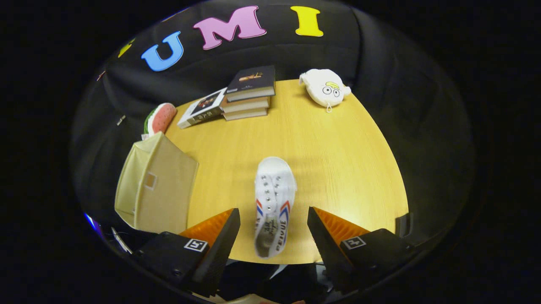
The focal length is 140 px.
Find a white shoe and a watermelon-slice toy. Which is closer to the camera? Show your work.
White shoe: at (274, 202), depth ~ 24.6 cm
Watermelon-slice toy: at (160, 118), depth ~ 50.4 cm
Depths: 24.6 < 50.4
Closer to the camera: white shoe
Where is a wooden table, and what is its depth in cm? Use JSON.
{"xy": [338, 169], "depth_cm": 30.2}
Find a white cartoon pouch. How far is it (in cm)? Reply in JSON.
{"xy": [325, 88], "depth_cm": 37.5}
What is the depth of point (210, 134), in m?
0.472
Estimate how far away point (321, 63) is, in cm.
58.3
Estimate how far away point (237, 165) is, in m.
0.372
